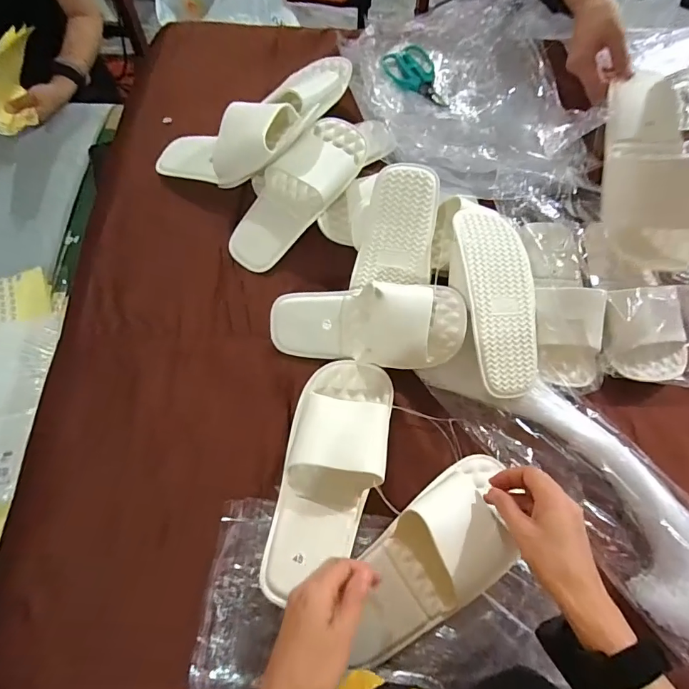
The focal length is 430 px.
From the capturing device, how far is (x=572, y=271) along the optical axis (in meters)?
0.541

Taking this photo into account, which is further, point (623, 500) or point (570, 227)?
point (570, 227)

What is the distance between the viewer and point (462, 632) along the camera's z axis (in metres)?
0.441

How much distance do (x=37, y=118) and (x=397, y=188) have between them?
711mm

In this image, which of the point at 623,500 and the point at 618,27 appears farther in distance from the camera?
the point at 618,27

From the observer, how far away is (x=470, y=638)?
43.9cm

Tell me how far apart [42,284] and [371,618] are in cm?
68.7

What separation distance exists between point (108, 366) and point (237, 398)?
170mm

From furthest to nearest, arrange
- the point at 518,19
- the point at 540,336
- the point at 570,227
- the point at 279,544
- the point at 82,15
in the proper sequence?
the point at 82,15 → the point at 518,19 → the point at 570,227 → the point at 540,336 → the point at 279,544

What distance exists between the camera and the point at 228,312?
581mm

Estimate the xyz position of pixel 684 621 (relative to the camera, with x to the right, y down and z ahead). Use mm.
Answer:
(336, 274, 423)

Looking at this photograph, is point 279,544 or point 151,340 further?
point 151,340

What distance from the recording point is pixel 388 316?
1.591ft

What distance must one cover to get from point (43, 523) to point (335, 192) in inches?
20.70

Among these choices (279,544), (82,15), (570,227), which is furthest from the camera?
(82,15)

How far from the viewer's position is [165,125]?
2.248ft

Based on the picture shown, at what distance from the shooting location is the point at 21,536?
49.0 centimetres

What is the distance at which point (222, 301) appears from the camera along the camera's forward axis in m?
0.587

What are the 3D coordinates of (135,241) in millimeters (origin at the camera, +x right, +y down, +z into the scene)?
(-302, -149, 616)

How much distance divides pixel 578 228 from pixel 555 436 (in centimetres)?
29.5

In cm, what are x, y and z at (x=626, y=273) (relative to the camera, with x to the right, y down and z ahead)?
(37.7, -9.5, 57.2)

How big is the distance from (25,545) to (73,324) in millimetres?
272

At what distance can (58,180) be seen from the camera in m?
0.771
